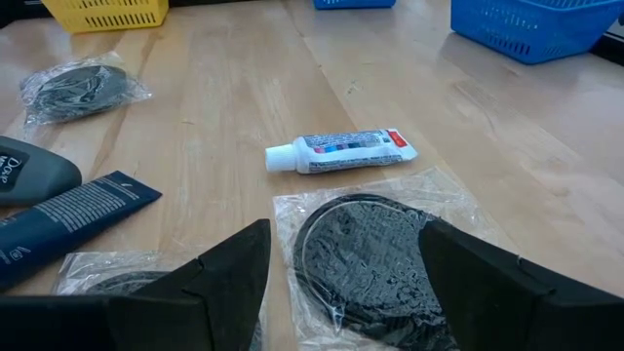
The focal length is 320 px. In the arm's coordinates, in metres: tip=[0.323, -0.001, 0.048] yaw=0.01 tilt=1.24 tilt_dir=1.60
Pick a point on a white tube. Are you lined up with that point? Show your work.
White tube: pixel (317, 154)
Spot straight below the gripper: (342, 311)
Error right in the image ≈ -0.009 m
Error up in the image ≈ 0.096 m
Image right, in the arm's axes = (cos(yaw), sin(yaw)) = (cos(0.01), sin(0.01)) = (1.000, 0.010)
Image up, in the arm's axes = (-sin(yaw), cos(yaw)) = (-0.010, 1.000)
Move = error right × image right + error up × image up = -0.009 × (1.000, 0.010) + 0.096 × (-0.010, 1.000) = (-0.010, 0.096) m
Goal = tip + move = (0.323, -0.001) + (-0.010, 0.096) = (0.313, 0.095) m
Distance to move = √((-0.010)² + 0.096²) = 0.097 m
Lined up (within 0.02 m)? 0.097 ≥ 0.02, so no
